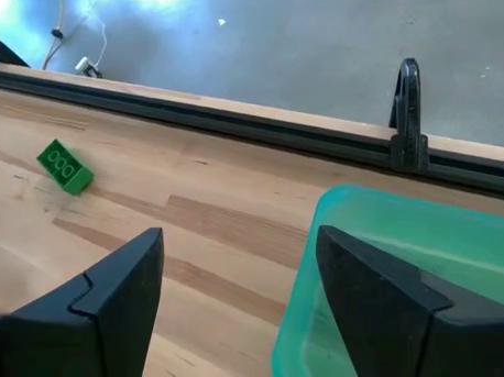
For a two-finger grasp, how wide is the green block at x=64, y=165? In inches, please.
about 1.2 inches
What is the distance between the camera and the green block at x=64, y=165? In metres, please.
about 0.379 metres
